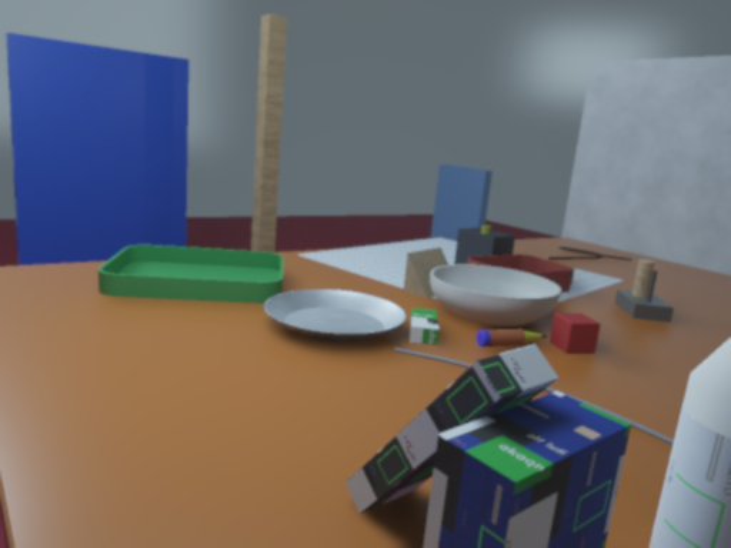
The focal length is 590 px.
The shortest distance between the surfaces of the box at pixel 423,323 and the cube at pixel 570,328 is 12.9 centimeters.
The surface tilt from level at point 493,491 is 90°.
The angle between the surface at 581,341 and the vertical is 0°.
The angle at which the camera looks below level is 14°.
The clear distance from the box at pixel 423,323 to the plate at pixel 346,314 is 0.7 centimeters.
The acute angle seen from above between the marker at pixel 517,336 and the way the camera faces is 70°.
